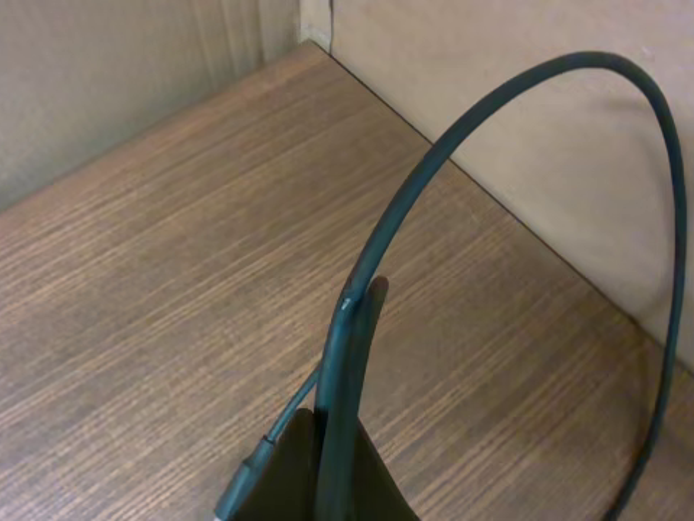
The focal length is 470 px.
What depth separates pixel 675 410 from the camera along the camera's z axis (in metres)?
0.232

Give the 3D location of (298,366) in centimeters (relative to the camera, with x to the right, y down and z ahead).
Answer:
(-2.4, 5.3, 23.1)

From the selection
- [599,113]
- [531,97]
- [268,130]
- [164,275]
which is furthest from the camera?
[268,130]

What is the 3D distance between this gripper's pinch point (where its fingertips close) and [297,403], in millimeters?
132

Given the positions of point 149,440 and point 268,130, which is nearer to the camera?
point 149,440

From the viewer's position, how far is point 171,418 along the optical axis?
8.55 inches

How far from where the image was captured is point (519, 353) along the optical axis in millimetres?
240

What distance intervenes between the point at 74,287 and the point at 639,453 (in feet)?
0.959

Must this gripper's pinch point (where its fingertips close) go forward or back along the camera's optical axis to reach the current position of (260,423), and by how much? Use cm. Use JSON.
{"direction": "forward", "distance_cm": 12.4}

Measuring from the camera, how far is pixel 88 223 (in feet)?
0.852

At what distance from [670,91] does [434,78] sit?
122 millimetres

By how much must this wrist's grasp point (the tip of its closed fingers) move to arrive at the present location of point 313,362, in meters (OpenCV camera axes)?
(-0.013, 0.016, 0.138)

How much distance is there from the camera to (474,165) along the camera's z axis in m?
0.281

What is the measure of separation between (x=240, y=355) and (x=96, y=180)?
0.142m

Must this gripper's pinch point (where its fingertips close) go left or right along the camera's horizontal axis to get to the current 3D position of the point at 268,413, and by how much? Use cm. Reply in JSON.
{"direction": "left", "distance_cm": 3.3}

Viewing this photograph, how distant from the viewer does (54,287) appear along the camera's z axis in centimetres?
24.2

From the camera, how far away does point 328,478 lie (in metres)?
0.065

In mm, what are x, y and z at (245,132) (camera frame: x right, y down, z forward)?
(-65, -81, 293)

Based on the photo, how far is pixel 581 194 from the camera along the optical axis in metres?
0.230

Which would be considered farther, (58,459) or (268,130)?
(268,130)

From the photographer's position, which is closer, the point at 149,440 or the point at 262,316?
the point at 149,440

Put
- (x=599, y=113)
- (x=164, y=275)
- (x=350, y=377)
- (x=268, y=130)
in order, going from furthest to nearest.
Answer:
(x=268, y=130) > (x=164, y=275) > (x=599, y=113) > (x=350, y=377)

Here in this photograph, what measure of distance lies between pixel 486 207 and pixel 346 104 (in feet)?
0.369

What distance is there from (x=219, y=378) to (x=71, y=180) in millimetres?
153

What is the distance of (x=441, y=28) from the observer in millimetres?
235

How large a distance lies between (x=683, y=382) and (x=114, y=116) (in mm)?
350

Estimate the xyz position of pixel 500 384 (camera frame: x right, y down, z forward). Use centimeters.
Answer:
(7.5, 6.1, 23.3)
